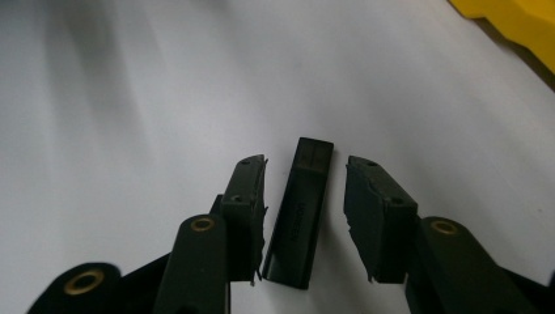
Q: What's the camera depth reading for the small flat black bar at (304, 209), in cm? Roughly is fine.
A: 10 cm
Q: How far is the surface at (79, 212) from where the picture was taken, in cm? Roughly is fine.
A: 13 cm
Q: Could you figure out which of the surface at (363, 25) and the surface at (236, 161) is farther away?
A: the surface at (363, 25)
Q: How far off is the surface at (288, 20) from whoever took this picture, in cm? Roughly is fine.
A: 16 cm
